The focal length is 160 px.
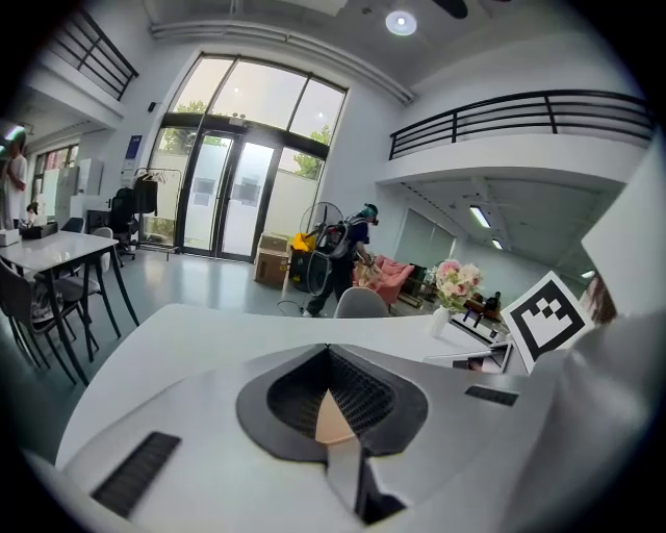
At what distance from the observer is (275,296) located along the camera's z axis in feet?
6.95

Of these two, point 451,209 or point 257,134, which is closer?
point 257,134

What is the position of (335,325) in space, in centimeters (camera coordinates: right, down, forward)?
(1.9, 18.9, 48.0)

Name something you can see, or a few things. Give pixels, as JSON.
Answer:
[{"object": "black-railed mezzanine", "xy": [521, 109]}]

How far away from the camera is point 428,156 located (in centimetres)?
194.8

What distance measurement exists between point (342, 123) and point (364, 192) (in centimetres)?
151.5

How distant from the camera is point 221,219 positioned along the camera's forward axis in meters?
2.52

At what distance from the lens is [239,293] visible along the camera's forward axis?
6.247 feet

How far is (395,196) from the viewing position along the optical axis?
3.43 m

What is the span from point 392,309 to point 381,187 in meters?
2.68

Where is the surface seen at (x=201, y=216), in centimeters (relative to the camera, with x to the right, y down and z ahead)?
(-238.1, -93.2, 236.8)

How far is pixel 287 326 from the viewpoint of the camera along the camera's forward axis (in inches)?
16.36

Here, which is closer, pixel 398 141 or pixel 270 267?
pixel 270 267

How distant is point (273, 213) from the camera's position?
287.9 cm

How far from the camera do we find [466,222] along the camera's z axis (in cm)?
380.2

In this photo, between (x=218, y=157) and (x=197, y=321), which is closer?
(x=197, y=321)

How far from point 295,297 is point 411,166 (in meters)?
2.93

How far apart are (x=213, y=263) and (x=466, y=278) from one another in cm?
323.5
